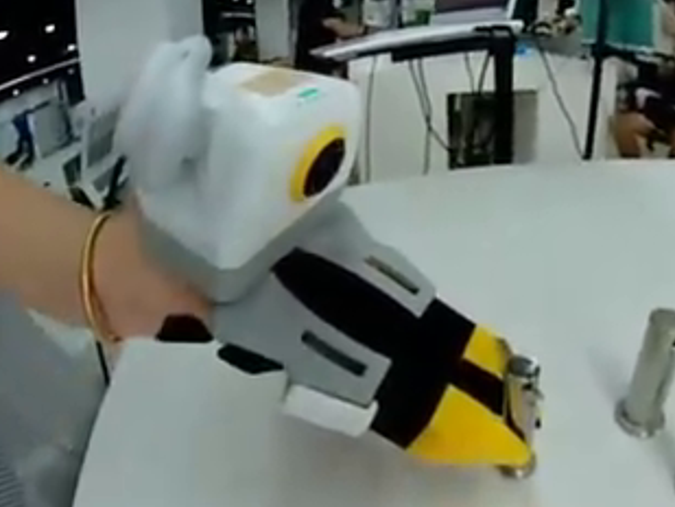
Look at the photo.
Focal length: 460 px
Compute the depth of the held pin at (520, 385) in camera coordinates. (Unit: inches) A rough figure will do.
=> Approx. 6 in.
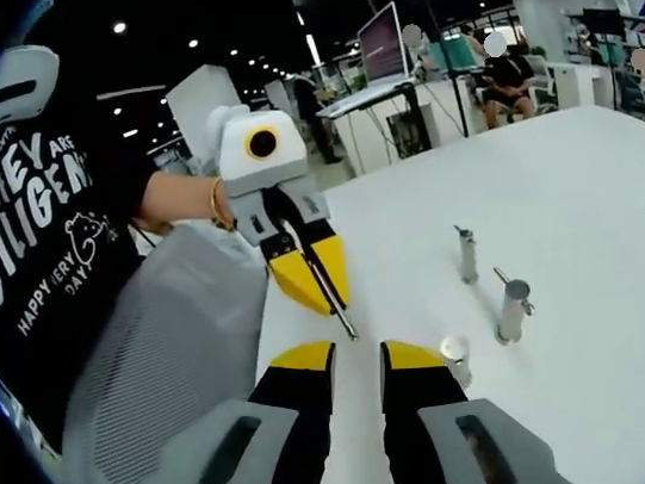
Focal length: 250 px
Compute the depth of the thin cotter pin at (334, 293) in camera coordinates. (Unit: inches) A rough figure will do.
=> Approx. 6 in.
